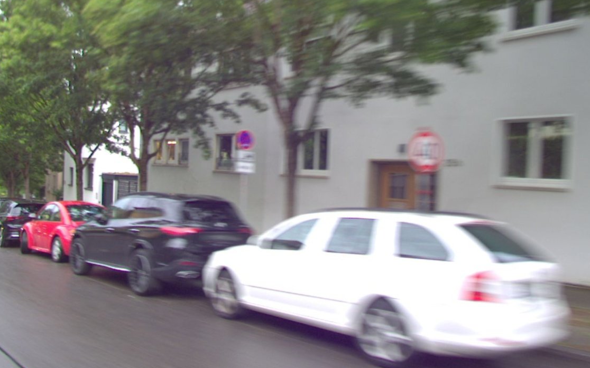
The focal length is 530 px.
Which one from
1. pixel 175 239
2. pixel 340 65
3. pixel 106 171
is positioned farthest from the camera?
pixel 106 171

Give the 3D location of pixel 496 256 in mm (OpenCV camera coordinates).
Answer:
(1679, 591, 4467)

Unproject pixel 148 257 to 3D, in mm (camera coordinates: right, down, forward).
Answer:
(-2281, 1114, 8106)

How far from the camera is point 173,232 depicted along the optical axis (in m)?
7.71

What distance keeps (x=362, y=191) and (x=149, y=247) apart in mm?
6533

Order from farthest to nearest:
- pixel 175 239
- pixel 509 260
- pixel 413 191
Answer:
1. pixel 413 191
2. pixel 175 239
3. pixel 509 260

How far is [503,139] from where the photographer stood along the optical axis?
1084 cm

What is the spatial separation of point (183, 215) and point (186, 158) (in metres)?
13.0

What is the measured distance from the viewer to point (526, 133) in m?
12.8

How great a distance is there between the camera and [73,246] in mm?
10531

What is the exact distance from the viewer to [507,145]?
35.6 feet

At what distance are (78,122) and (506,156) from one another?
51.0 feet

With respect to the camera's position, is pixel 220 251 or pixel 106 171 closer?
pixel 220 251

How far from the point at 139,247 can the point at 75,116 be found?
1178 cm

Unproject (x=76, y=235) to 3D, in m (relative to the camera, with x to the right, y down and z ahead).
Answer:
(-4.48, 1.02, 10.66)

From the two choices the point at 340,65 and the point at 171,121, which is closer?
the point at 340,65

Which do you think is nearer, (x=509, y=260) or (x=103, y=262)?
(x=509, y=260)

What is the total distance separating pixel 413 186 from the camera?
12.9 m

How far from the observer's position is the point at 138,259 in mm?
8436

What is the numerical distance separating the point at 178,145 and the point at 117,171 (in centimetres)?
610

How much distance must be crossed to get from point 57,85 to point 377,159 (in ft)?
32.0

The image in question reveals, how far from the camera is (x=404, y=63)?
7.98 m

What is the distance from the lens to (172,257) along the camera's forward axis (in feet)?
25.6
